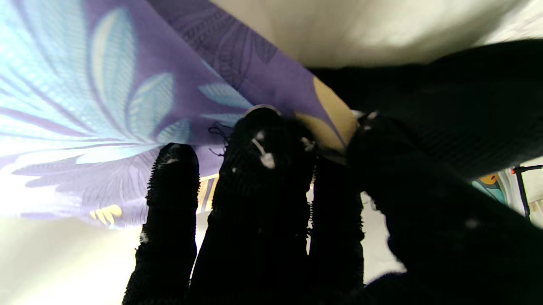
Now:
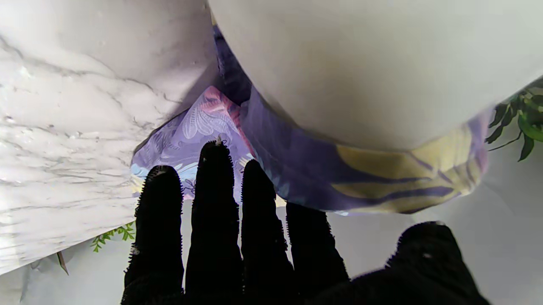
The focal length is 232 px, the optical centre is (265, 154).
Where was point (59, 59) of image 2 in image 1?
out of view
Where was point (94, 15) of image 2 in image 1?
out of view
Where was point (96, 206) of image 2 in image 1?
out of view
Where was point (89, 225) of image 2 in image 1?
out of view
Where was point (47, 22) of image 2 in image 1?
out of view
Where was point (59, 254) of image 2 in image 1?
out of view
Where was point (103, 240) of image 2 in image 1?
out of view
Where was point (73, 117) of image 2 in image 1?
out of view
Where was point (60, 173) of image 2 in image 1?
out of view
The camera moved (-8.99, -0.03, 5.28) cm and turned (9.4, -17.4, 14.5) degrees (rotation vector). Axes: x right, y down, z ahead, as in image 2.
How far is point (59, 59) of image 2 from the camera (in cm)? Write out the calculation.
Match in image 1: out of view, so can't triangulate
Estimated depth ≈ 11.7 cm
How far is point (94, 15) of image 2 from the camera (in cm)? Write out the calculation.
Match in image 1: out of view, so can't triangulate
Estimated depth ≈ 10.4 cm
